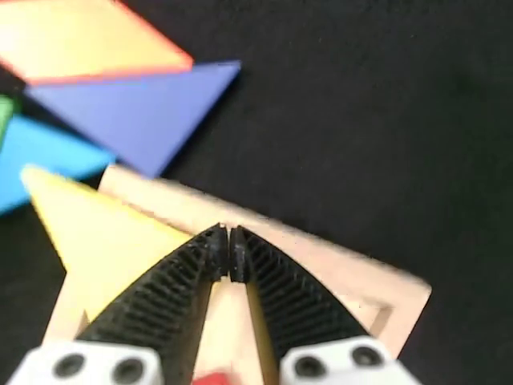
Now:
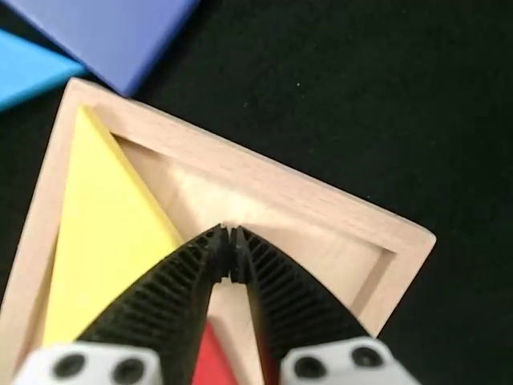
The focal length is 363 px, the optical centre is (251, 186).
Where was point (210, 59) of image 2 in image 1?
[224, 145]
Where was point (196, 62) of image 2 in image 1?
[213, 147]
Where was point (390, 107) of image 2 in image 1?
[379, 179]
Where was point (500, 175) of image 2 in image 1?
[480, 232]
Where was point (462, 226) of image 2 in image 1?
[451, 279]
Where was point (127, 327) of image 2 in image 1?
on the gripper
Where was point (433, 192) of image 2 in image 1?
[422, 249]
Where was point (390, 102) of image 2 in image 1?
[378, 174]
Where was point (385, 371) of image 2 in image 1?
on the gripper
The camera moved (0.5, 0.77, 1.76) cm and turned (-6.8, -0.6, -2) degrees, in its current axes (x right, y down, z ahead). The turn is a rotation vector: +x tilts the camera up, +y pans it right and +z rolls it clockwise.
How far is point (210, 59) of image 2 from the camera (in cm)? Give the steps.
Match in image 1: (224, 145)
Lens distortion: small
Corrected for the turn = (224, 145) rotated by (6.8, 0.6, 2) degrees = (230, 100)
Shift in y = 100 - 59 = 41 px
Pixels from centre = 100 - 186 = -86 px
Depth = (focal length * move down - pixels from centre * move ahead) / shift = (363 * 0.77 - (-86) * 1.76) / 41 = (279.51 - (-151.36)) / 41 = 430.87 / 41 = 10.5 cm
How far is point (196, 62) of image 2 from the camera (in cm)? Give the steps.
Match in image 1: (213, 147)
Lens distortion: small
Corrected for the turn = (213, 147) rotated by (6.8, 0.6, 2) degrees = (218, 101)
Shift in y = 101 - 62 = 39 px
Pixels from centre = 101 - 186 = -85 px
Depth = (focal length * move down - pixels from centre * move ahead) / shift = (363 * 0.77 - (-85) * 1.76) / 39 = (279.51 - (-149.6)) / 39 = 429.11 / 39 = 11.0 cm
